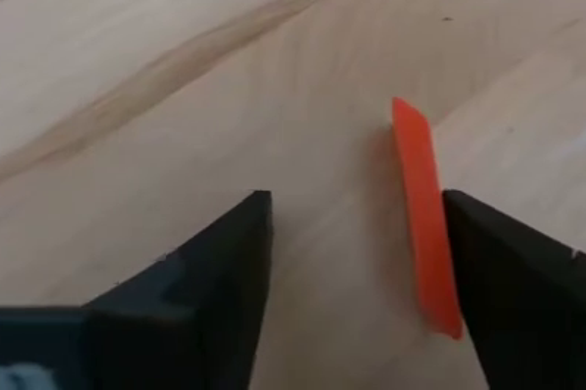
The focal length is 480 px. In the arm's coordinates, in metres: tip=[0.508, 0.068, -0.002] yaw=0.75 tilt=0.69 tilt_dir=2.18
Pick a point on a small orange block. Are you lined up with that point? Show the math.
Small orange block: pixel (420, 211)
Spot straight below the gripper: (352, 211)
Error right in the picture ≈ 0.012 m
Error up in the picture ≈ -0.002 m
Picture right, in the arm's axes = (cos(yaw), sin(yaw)) = (cos(0.75), sin(0.75)) = (0.732, 0.682)
Picture up, in the arm's axes = (-sin(yaw), cos(yaw)) = (-0.682, 0.732)
Move = error right × picture right + error up × picture up = 0.012 × (0.732, 0.682) + (-0.002) × (-0.682, 0.732) = (0.010, 0.007) m
Goal = tip + move = (0.508, 0.068) + (0.010, 0.007) = (0.518, 0.075) m
Length of the move = √(0.010² + 0.007²) = 0.012 m
Lined up (within 0.02 m)? 0.012 < 0.02, so yes
